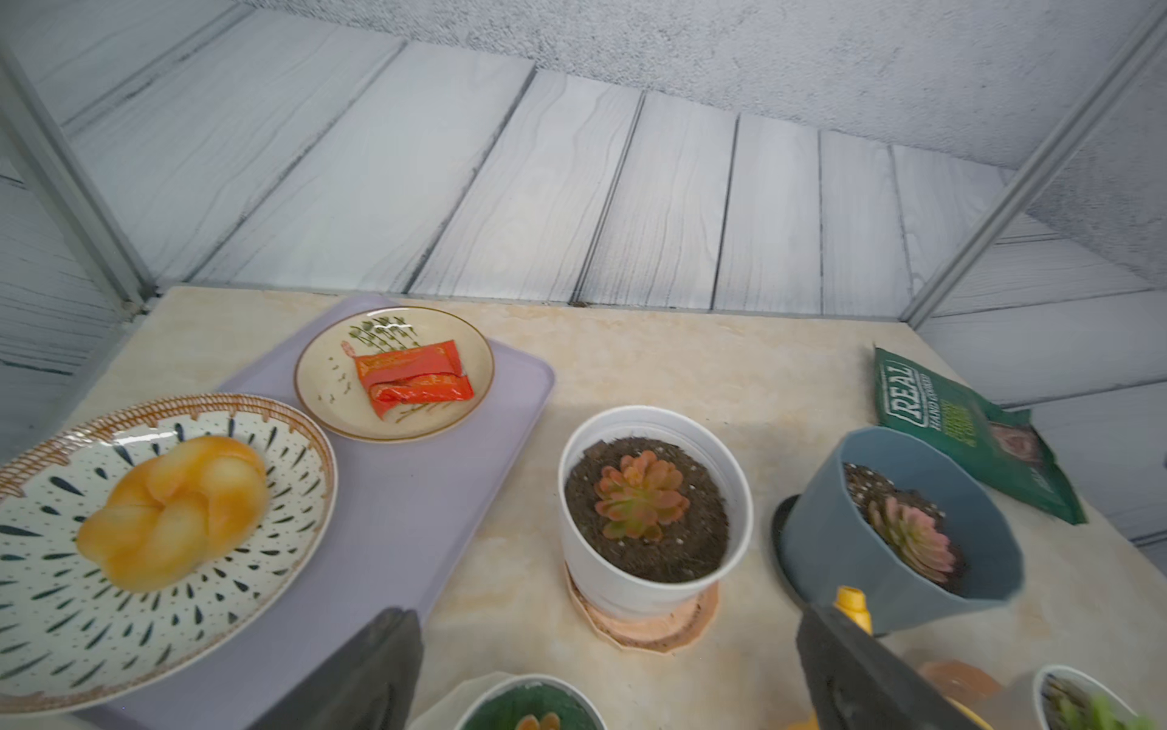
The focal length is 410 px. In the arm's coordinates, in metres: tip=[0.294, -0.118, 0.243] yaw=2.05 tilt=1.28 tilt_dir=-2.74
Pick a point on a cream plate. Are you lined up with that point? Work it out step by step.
Cream plate: pixel (317, 390)
Going straight down, the gripper lands: below the picture
Error right in the picture: about -0.217 m
Error up in the picture: about 0.239 m
Picture right, in the arm's axes = (cos(yaw), sin(yaw)) = (cos(2.05), sin(2.05)) = (-0.461, 0.887)
Picture up, in the arm's axes = (-sin(yaw), cos(yaw)) = (-0.887, -0.461)
Move = error right * picture right + error up * picture up = -0.217 * (-0.461, 0.887) + 0.239 * (-0.887, -0.461) = (-0.112, -0.303) m
Target = tip + move = (0.294, -0.118) + (-0.112, -0.303) = (0.182, -0.421) m
Distance to move = sqrt((-0.112)^2 + (-0.303)^2) = 0.323 m
Lined up (within 0.02 m)? 0.323 >= 0.02, so no
